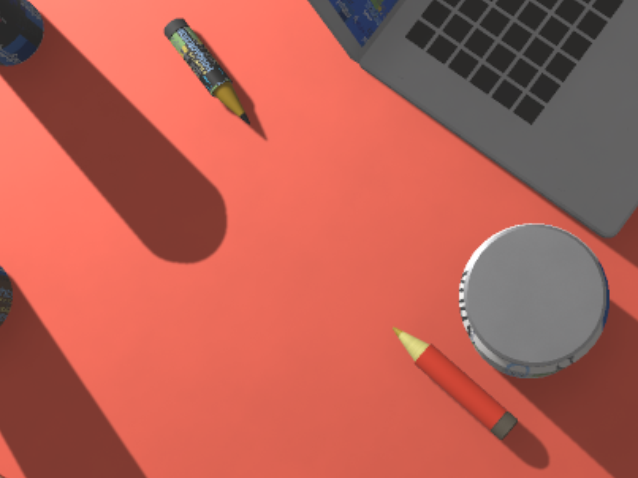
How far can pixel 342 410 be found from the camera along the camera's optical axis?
29.90 inches

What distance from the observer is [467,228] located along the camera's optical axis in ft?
2.507

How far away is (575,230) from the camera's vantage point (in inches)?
29.59

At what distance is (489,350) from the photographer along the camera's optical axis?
2.026 ft

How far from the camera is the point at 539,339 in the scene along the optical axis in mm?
601

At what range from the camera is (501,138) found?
75.8 cm

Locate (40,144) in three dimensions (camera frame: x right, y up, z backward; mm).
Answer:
(-202, 69, -825)

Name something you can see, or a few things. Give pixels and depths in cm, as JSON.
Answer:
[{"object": "jar", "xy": [534, 299], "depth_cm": 60.5}, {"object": "marker", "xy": [458, 385], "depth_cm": 73.1}]

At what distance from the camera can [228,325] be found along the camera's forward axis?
2.565ft

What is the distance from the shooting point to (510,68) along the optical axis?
76.4 cm
